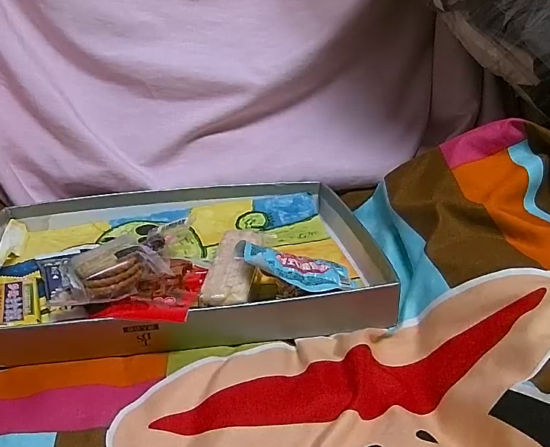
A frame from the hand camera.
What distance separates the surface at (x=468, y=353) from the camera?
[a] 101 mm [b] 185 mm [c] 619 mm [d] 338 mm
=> d
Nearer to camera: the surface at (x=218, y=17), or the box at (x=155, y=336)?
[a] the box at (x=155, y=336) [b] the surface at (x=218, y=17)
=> a
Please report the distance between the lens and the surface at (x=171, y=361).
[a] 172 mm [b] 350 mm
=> b
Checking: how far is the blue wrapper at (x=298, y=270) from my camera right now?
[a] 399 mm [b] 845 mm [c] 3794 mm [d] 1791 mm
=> a
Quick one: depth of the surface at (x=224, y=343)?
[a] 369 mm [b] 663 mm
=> a
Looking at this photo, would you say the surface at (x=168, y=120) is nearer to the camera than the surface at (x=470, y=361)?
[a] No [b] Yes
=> a
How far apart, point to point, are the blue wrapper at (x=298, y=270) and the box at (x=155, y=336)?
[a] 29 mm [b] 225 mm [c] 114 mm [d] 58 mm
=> c
